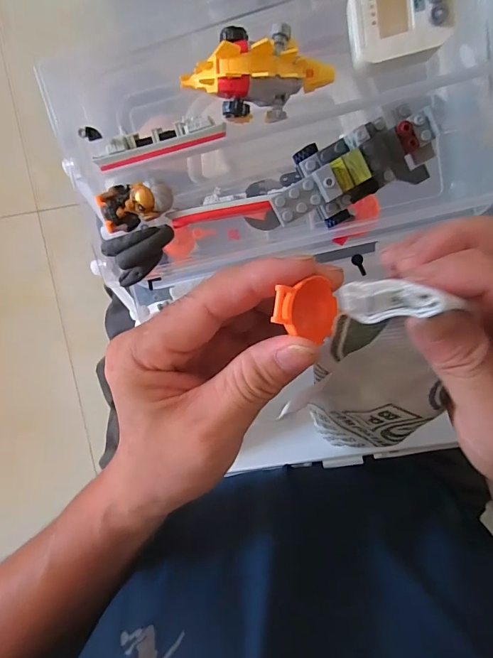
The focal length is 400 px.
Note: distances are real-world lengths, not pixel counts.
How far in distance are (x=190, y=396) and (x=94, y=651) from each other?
0.143 meters

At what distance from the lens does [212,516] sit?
0.278 m

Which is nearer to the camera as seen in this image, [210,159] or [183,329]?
[183,329]

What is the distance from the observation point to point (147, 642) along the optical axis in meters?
0.195

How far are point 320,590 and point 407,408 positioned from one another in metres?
0.107

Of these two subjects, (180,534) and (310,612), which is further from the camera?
(180,534)

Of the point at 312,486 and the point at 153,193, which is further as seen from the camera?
the point at 312,486

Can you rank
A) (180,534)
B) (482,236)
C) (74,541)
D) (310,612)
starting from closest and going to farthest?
(482,236)
(310,612)
(74,541)
(180,534)

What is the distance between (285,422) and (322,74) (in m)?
0.283

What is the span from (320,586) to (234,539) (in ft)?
0.201

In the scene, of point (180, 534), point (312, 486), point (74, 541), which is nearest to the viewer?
point (74, 541)

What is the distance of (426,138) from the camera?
203 mm

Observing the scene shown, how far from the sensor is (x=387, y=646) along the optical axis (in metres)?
0.181

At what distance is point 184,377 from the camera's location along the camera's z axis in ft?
0.631

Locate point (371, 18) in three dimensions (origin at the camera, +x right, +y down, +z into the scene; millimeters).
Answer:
(57, -142, 185)

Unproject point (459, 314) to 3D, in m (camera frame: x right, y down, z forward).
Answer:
(0.084, -0.006, 0.160)

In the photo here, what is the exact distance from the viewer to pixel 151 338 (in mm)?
182

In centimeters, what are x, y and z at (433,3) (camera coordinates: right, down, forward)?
(8.2, -14.3, 17.8)

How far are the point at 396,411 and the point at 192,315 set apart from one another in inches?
5.35

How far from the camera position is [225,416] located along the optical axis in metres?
0.180

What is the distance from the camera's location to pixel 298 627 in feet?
0.620

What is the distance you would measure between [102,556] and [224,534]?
7.3cm

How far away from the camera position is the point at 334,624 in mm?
192
